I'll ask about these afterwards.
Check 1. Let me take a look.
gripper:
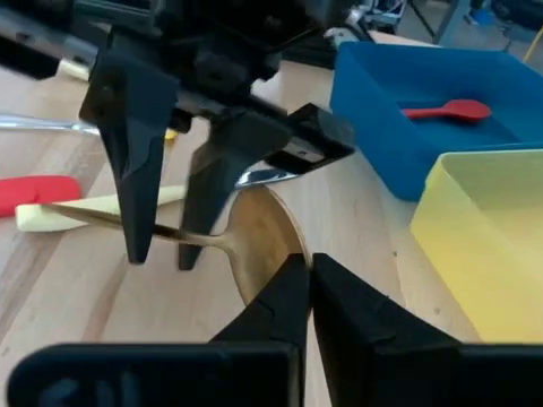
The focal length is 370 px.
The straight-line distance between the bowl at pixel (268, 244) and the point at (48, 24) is 119mm.
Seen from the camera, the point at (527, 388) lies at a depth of 35mm.
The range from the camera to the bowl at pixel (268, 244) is 120mm.
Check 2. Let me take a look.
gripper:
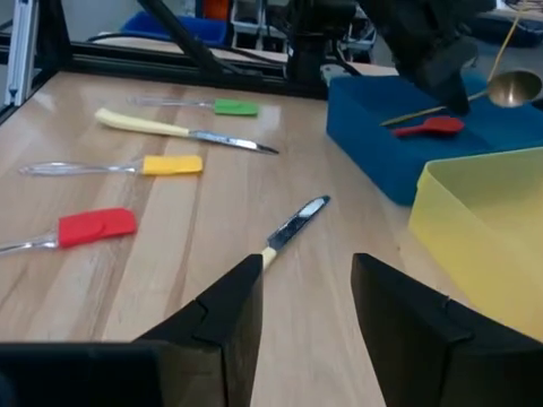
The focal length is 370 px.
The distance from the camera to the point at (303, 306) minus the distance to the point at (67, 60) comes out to -238mm.
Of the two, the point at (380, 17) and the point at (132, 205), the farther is the point at (380, 17).
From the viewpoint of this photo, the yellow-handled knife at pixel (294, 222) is 345mm away.
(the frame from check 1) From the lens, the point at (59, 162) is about 284mm away.
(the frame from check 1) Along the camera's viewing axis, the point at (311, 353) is 216mm out.
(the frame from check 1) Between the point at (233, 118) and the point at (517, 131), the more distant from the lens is the point at (517, 131).
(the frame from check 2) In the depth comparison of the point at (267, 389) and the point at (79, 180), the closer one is the point at (267, 389).
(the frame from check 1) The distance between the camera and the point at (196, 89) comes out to 170mm.
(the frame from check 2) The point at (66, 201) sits 329mm from the camera.
